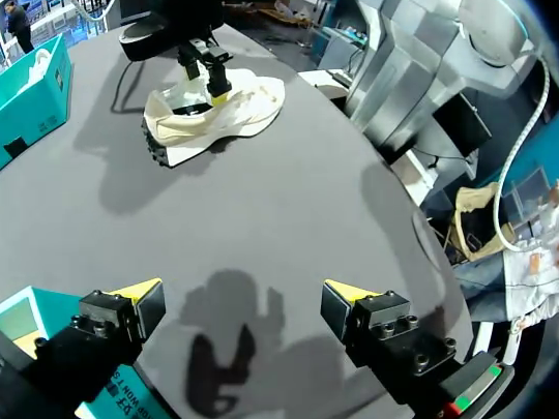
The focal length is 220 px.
Which one's nearer, the surface at (117, 240) or the surface at (379, 185)? Answer in JSON.
=> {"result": "surface at (117, 240)"}
I'd like to know which is nearer the camera: the surface at (126, 162) or the surface at (364, 236). Answer in JSON.
=> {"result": "surface at (126, 162)"}
How far do you reckon the surface at (117, 240) is from the surface at (261, 204)? [m] No need to be exact. Answer in JSON.
=> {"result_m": 0.23}
Give me the depth of the surface at (261, 204). [m] No need to be exact. Answer in JSON.
=> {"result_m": 0.34}
